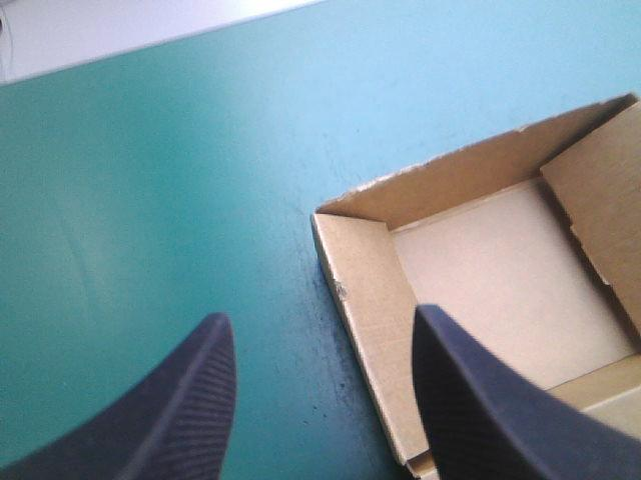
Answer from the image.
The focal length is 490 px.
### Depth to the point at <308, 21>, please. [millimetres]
About 581 millimetres

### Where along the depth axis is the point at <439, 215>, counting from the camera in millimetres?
About 477 millimetres

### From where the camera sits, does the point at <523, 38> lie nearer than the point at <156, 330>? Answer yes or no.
No

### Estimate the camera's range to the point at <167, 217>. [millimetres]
About 499 millimetres

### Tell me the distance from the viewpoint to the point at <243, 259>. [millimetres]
About 477 millimetres

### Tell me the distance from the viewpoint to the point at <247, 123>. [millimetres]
About 533 millimetres

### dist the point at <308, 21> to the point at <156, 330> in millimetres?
About 381 millimetres

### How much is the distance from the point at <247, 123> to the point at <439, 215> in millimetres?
About 223 millimetres

